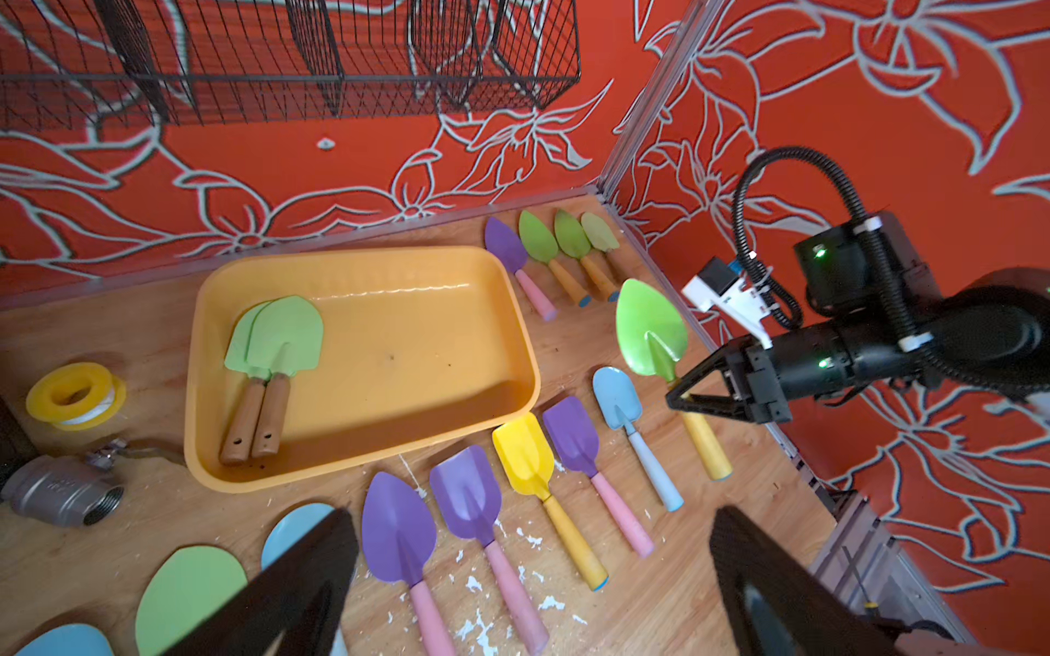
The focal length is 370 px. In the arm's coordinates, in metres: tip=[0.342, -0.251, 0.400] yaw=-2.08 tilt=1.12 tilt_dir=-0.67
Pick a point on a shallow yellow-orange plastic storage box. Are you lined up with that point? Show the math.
Shallow yellow-orange plastic storage box: at (428, 372)
Going straight down, the gripper lands at: (421, 582)
Error right in the picture: about -0.026 m
Error up in the picture: about 0.221 m
Picture right, in the arm's axes = (cos(yaw), sin(yaw)) = (cos(-2.08), sin(-2.08)) = (-0.487, -0.873)
Picture up, in the arm's axes = (-sin(yaw), cos(yaw)) = (0.873, -0.487)
Move = error right * picture right + error up * picture up = -0.026 * (-0.487, -0.873) + 0.221 * (0.873, -0.487) = (0.206, -0.085) m
Target = tip + move = (0.342, -0.251) + (0.206, -0.085) = (0.548, -0.336) m
Length of the move = sqrt(0.206^2 + (-0.085)^2) = 0.223 m
Lined up (within 0.02 m)? 0.223 >= 0.02, so no
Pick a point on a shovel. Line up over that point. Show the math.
Shovel: at (566, 420)
Going straight down, the gripper lands at: (421, 582)
Error right in the picture: about 0.169 m
Error up in the picture: about 0.178 m
Picture right, in the arm's axes = (cos(yaw), sin(yaw)) = (cos(-2.08), sin(-2.08)) = (-0.487, -0.873)
Picture up, in the arm's axes = (-sin(yaw), cos(yaw)) = (0.873, -0.487)
Move = error right * picture right + error up * picture up = 0.169 * (-0.487, -0.873) + 0.178 * (0.873, -0.487) = (0.073, -0.234) m
Target = tip + move = (0.342, -0.251) + (0.073, -0.234) = (0.415, -0.485) m
Length of the move = sqrt(0.073^2 + (-0.234)^2) = 0.245 m
Lined up before the move (within 0.02 m)? 0.245 >= 0.02, so no
